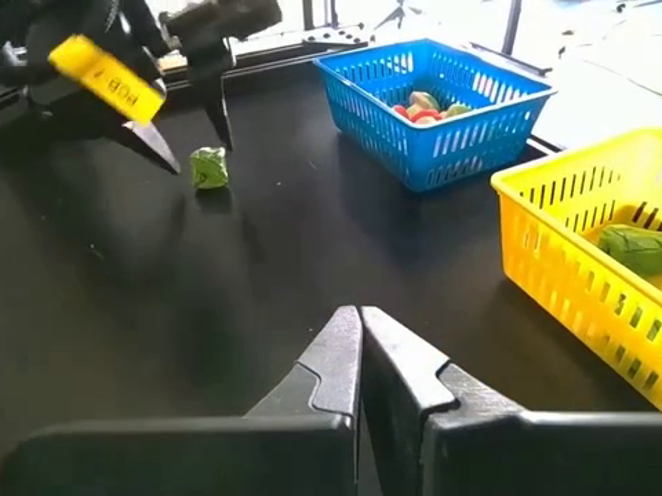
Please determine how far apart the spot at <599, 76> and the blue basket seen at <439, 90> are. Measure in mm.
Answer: 2795 mm
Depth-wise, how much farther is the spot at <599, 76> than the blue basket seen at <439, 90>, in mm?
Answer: 2219 mm
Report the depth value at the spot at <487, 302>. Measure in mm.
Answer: 231 mm
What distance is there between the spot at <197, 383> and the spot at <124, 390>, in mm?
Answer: 34 mm
